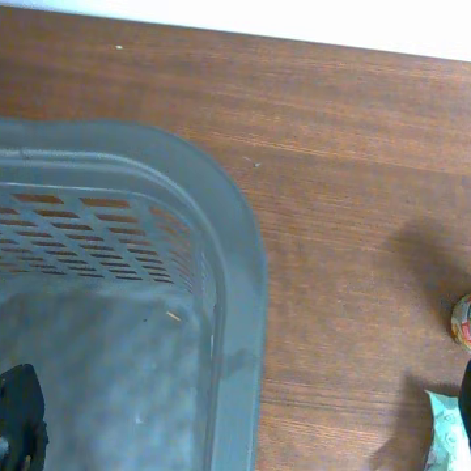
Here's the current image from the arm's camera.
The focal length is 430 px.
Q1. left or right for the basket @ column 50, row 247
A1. Left.

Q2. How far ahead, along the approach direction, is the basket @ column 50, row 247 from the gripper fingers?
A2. 204 mm.

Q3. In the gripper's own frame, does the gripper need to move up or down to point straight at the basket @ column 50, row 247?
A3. Down.

